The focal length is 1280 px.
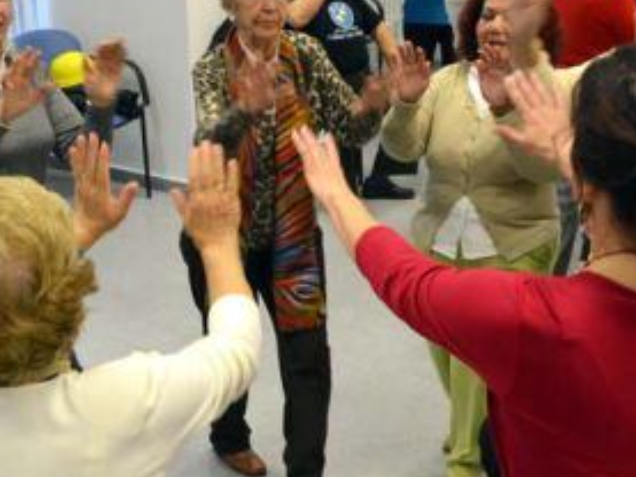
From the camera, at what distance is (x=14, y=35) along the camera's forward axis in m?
6.70

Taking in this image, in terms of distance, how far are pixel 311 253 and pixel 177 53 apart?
10.4 ft

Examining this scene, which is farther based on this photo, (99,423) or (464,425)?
(464,425)

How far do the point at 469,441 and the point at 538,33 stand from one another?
1.15m

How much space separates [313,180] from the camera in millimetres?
1854

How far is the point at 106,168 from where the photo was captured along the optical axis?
1.92 meters

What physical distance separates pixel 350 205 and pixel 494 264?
1.54 meters

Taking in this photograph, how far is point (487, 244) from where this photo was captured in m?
3.30

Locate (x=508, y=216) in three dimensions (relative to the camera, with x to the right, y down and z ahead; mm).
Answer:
(478, -52, 3284)

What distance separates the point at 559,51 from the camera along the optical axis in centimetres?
338

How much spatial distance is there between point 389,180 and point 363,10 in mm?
856

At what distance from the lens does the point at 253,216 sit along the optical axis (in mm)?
3292

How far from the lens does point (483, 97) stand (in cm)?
326

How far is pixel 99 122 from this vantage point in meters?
3.08

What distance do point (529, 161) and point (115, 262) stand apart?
2817 millimetres

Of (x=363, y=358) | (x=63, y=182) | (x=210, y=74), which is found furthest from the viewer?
(x=63, y=182)

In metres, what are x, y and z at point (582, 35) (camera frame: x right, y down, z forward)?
(0.81, -0.62, 4.06)

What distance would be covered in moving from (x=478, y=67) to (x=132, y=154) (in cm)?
384

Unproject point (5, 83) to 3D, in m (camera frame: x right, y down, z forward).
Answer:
(-0.68, -0.33, 2.77)

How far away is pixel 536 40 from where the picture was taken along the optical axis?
125 inches

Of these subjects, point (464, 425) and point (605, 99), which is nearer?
point (605, 99)

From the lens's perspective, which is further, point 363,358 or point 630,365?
point 363,358

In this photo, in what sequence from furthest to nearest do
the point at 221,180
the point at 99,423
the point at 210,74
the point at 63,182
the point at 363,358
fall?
1. the point at 63,182
2. the point at 363,358
3. the point at 210,74
4. the point at 221,180
5. the point at 99,423
